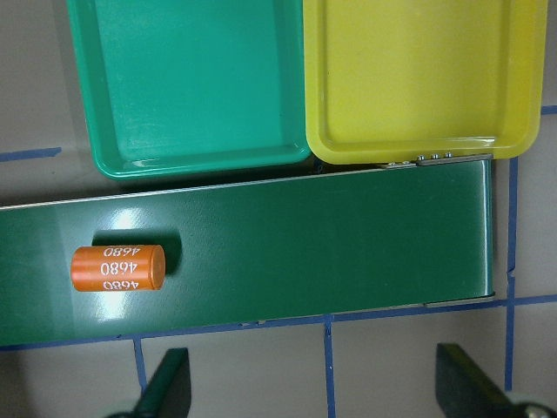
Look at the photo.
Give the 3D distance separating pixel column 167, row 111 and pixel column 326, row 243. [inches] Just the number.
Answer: 9.3
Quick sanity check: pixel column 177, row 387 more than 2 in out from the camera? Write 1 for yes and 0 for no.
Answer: 1
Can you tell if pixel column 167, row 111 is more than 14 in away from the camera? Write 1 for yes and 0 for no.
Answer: 1
